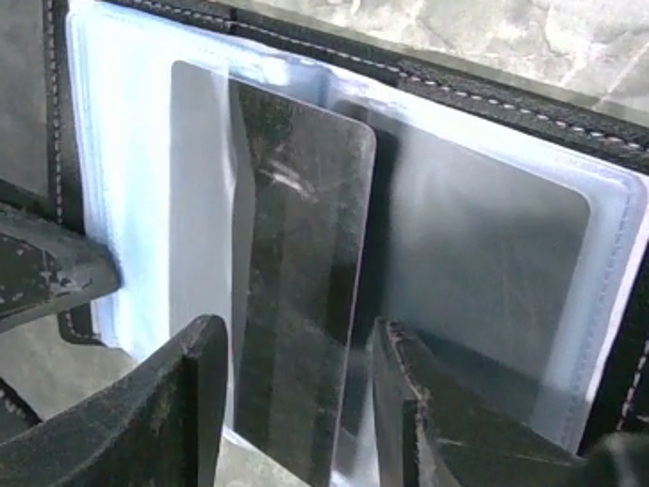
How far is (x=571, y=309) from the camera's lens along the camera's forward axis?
12.4 centimetres

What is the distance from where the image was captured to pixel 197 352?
12.1cm

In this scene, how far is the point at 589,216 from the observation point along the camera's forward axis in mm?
119

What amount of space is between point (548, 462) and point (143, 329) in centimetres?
14.9

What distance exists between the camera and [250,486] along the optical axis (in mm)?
212

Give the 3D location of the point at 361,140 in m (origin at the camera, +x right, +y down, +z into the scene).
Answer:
(0.006, -0.019, 0.139)

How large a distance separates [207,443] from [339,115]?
6.3 cm

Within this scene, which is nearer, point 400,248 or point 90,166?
point 400,248

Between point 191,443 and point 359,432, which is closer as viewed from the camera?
point 191,443

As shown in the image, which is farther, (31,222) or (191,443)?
(31,222)

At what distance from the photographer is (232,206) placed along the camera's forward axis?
0.545 feet

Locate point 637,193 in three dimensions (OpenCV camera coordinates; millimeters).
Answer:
(46, -7, 112)

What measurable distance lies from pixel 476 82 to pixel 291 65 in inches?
1.52

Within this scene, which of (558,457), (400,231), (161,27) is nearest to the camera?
(558,457)

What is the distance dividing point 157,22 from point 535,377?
0.106m

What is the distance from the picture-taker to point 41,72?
225 millimetres

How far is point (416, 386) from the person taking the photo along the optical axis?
103 mm

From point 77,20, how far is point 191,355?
0.098m

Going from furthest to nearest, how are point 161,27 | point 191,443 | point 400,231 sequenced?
point 161,27 > point 400,231 > point 191,443

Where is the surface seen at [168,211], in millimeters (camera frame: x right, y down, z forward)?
(-37, -8, 184)

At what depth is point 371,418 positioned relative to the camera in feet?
0.539

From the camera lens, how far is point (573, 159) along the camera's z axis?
118 mm

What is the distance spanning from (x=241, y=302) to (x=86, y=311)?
0.214ft
